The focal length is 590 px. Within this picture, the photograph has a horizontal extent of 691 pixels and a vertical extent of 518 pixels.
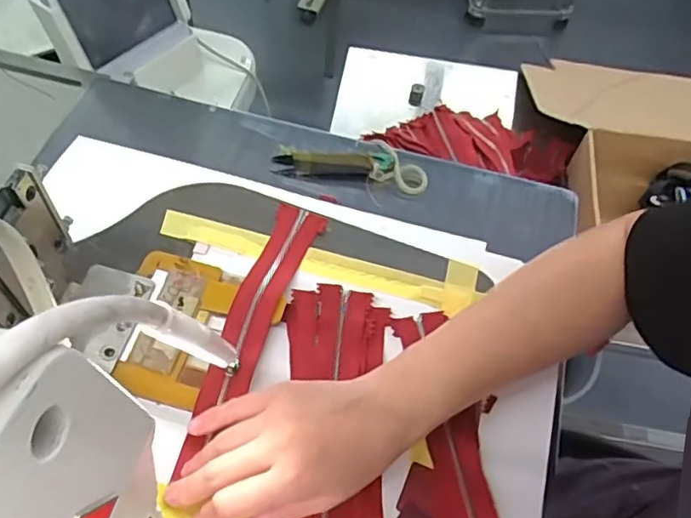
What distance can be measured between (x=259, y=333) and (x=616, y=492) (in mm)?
333

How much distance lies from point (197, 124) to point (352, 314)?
0.242m

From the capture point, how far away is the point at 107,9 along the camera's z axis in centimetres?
73.0

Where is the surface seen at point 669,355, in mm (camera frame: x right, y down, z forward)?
(205, 62, 380)

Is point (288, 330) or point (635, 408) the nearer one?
point (288, 330)

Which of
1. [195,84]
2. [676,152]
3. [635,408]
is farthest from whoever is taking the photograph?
[635,408]

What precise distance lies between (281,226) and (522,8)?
2032 millimetres

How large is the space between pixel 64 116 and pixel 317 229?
0.281 metres

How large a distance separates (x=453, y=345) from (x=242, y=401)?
13.6 centimetres

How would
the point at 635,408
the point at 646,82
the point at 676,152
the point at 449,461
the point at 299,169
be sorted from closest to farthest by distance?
the point at 449,461
the point at 299,169
the point at 676,152
the point at 635,408
the point at 646,82

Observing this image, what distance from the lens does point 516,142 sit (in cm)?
89.6

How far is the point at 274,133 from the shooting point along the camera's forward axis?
55.4 cm

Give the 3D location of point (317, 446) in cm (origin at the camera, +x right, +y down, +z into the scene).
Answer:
(-1.5, 10.4, 31.9)

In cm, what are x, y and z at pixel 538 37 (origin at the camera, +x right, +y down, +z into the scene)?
(67.9, -77.6, 222.1)

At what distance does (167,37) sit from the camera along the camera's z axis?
0.769m

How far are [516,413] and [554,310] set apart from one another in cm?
8.0

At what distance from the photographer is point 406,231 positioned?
0.498m

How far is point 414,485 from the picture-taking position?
375 millimetres

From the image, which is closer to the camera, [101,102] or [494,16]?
[101,102]

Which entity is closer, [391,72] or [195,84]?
[195,84]

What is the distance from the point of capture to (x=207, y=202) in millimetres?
502

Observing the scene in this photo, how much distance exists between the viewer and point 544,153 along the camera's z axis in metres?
0.935

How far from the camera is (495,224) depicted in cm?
51.6
